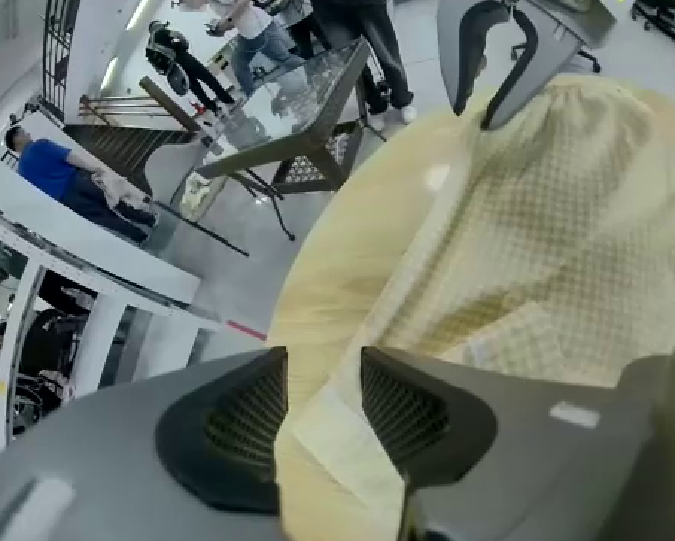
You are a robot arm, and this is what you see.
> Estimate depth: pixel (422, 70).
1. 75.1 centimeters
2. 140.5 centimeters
2
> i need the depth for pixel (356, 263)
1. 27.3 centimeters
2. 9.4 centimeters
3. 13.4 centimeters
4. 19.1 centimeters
4
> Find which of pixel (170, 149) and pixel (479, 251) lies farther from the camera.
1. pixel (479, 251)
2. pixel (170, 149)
2
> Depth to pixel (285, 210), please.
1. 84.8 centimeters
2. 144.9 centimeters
2
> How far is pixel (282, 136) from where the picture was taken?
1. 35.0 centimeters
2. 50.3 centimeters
2
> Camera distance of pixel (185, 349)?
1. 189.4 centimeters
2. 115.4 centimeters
2
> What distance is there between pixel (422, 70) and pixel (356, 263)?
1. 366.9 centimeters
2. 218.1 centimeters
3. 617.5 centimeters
2
